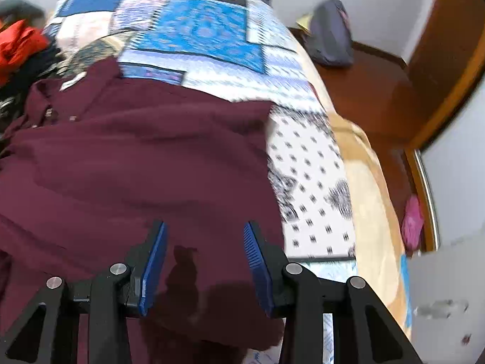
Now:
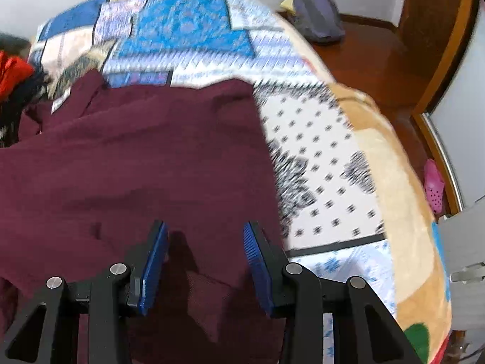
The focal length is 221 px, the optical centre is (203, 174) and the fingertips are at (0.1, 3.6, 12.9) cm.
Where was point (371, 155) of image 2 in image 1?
[354, 185]
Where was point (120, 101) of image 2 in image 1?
[135, 95]
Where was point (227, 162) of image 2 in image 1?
[227, 171]
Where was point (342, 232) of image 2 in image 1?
[317, 248]
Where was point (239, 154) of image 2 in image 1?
[238, 166]
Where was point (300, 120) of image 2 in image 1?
[295, 143]
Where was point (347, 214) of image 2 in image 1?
[325, 233]
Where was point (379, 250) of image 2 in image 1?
[347, 270]
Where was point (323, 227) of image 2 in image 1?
[301, 242]
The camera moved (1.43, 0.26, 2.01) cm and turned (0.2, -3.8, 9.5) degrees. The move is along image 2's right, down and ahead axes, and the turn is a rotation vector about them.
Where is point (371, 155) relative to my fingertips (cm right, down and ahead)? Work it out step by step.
Same point in image 1: (354, 185)
Lens distortion: too large to triangulate
Estimated depth ≈ 18.2 cm
Right of the camera ≈ 17.6 cm
Down from the camera ≈ -2.0 cm
From the fingertips = (right, down, depth) − fingertips = (17.6, -2.0, 18.2) − (0.1, 3.6, 12.9) = (17.5, -5.6, 5.3) cm
Between the fingers? no
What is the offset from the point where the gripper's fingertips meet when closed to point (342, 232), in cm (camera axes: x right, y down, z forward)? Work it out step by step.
Same point in image 1: (317, 248)
Lens distortion: too large to triangulate
Estimated depth ≈ 15.6 cm
Right of the camera ≈ 11.9 cm
Down from the camera ≈ 4.9 cm
From the fingertips = (right, down, depth) − fingertips = (11.9, 4.9, 15.6) − (0.1, 3.6, 12.9) = (11.8, 1.3, 2.7) cm
Between the fingers? no
